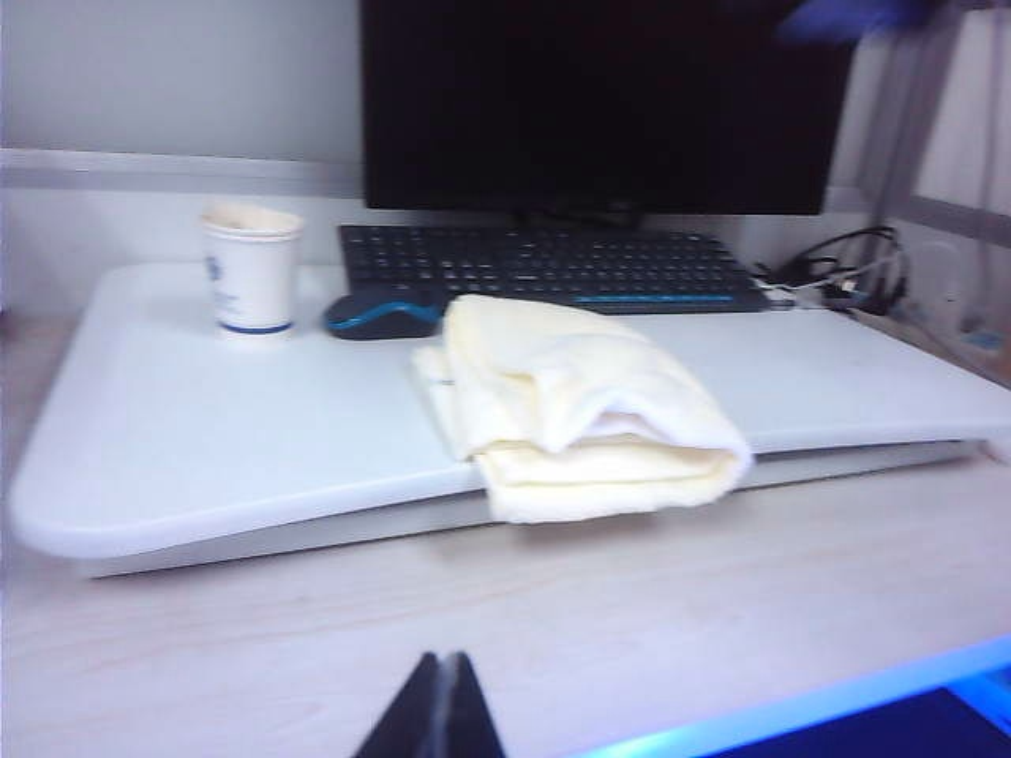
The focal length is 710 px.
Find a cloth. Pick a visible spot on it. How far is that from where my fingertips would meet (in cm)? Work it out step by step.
Where the fingertips would meet: at (448, 668), depth ~ 9.5 cm
Cloth: at (580, 422), depth ~ 40.2 cm
Ahead = object depth - fingertip depth = 40.2 - 9.5 = 30.7 cm
Right of the fingertips ~ 4.4 cm
Down from the fingertips ~ -1.5 cm
Straight-line distance = sqrt(ahead**2 + right**2 + down**2) = sqrt(30.7**2 + 4.4**2 + (-1.5)**2) = 31.0 cm
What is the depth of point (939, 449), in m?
0.58
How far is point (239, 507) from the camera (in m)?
0.36
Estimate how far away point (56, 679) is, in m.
0.32
